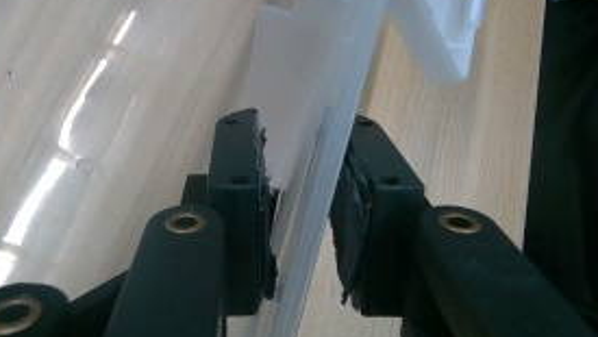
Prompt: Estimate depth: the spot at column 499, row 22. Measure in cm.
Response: 23.6

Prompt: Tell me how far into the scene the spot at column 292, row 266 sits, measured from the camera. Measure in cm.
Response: 8.6

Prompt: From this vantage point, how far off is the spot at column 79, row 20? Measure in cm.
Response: 19.4

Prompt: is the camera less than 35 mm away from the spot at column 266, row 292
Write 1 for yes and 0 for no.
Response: 0

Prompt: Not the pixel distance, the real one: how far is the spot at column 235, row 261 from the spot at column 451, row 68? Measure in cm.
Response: 9.6

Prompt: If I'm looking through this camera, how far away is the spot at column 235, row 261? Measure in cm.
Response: 8.0

